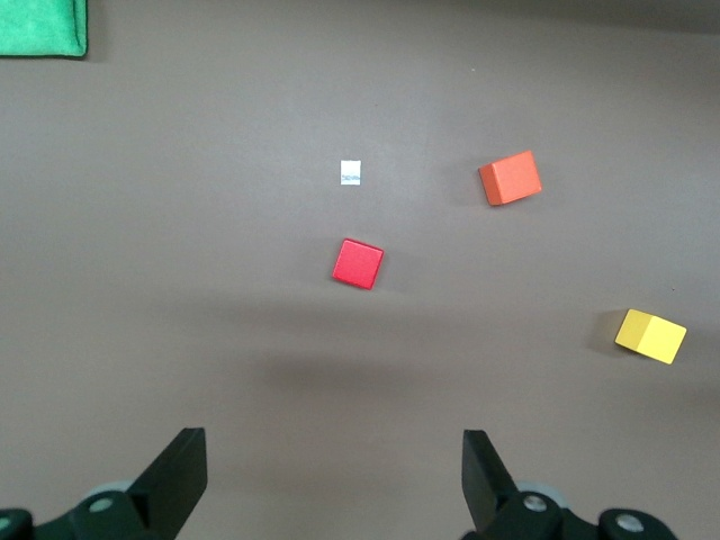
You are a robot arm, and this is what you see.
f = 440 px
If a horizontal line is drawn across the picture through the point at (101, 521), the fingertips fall above it.
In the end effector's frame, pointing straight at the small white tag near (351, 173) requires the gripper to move up.
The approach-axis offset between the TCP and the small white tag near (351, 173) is 38.3 cm.
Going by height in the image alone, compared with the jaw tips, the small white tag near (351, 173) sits higher.
